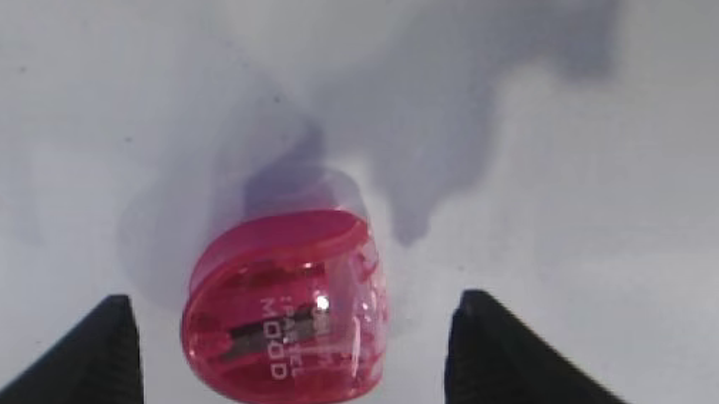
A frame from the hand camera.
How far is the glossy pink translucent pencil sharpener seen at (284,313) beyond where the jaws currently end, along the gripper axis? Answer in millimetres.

About 11 mm

